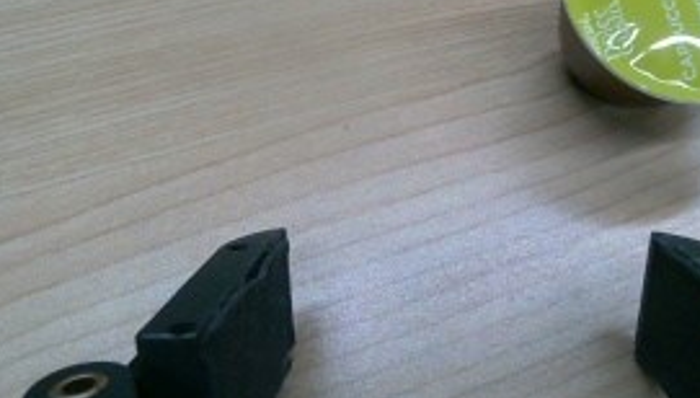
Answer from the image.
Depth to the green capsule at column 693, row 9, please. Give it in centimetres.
The depth is 10.4 centimetres.
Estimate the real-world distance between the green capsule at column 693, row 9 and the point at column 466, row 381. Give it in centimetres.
Around 8.4 centimetres.
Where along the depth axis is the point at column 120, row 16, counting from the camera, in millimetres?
Roughly 166 millimetres.
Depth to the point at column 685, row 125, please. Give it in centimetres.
12.8 centimetres.
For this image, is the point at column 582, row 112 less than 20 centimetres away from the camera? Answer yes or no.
yes
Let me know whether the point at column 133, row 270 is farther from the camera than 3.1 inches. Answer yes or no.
yes
